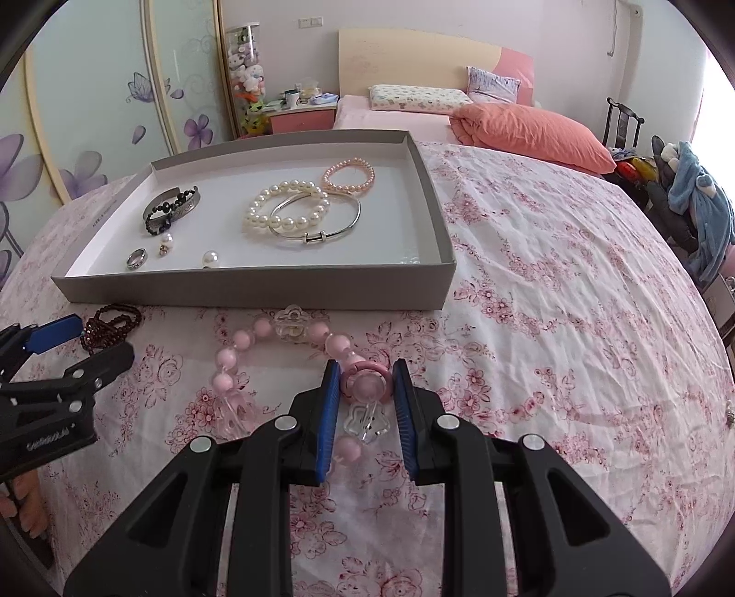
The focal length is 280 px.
How much extra depth does the spot at pixel (340, 179) have over the spot at pixel (552, 359) (m)? By about 0.113 m.
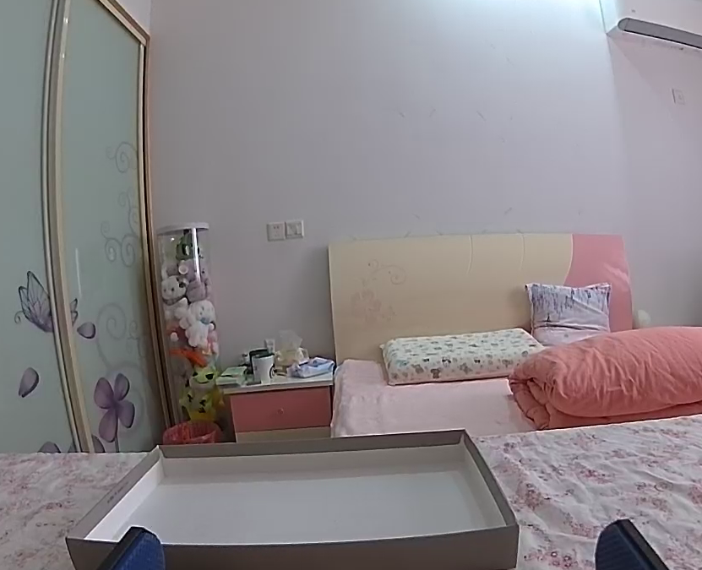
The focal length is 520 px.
How much extra depth does the spot at pixel (26, 393) have over the spot at pixel (159, 510) (m)? By about 0.955 m.
